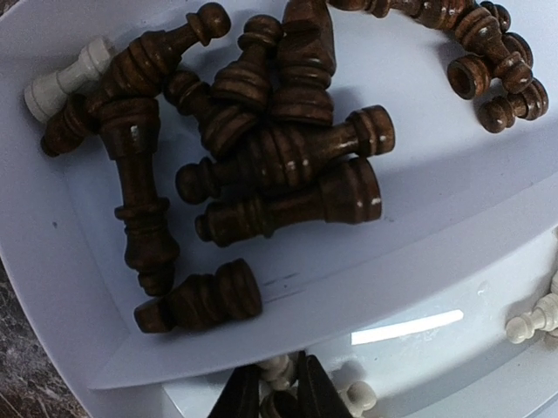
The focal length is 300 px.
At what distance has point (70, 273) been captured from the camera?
0.07 metres

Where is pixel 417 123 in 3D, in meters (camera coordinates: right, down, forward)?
(0.045, -0.027, 0.082)

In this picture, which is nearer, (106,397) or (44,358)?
(106,397)

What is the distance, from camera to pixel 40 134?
0.07 metres

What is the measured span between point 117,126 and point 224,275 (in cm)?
4.8

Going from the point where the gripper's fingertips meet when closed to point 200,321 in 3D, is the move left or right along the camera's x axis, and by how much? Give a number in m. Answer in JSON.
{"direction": "left", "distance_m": 0.022}

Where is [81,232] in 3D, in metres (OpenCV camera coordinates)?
(-0.062, 0.007, 0.084)

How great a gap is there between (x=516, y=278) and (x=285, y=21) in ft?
0.41

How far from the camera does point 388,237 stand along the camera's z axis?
88 millimetres

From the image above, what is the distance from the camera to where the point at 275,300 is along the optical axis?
0.09 m

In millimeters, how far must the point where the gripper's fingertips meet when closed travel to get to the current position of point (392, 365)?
43

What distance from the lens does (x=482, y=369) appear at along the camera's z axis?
9.7 centimetres

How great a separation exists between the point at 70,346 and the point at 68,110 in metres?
0.07

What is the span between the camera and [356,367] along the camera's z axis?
9.5cm

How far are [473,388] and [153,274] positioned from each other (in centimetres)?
13.8

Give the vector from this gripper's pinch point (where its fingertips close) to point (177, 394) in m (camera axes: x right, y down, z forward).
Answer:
(-0.039, 0.017, 0.004)

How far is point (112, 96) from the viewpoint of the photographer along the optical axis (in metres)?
0.07

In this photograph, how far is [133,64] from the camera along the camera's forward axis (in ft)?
0.22

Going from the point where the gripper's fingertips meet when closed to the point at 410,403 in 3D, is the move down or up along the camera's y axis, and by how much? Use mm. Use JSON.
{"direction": "down", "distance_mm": 27}

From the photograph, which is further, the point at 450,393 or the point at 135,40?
the point at 450,393

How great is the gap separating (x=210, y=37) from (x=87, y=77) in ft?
0.13

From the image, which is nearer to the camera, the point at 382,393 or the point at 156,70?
the point at 156,70

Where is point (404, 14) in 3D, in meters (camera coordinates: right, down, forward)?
(0.043, -0.064, 0.077)

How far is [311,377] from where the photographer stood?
7.3cm

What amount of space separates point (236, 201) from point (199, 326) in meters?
0.04
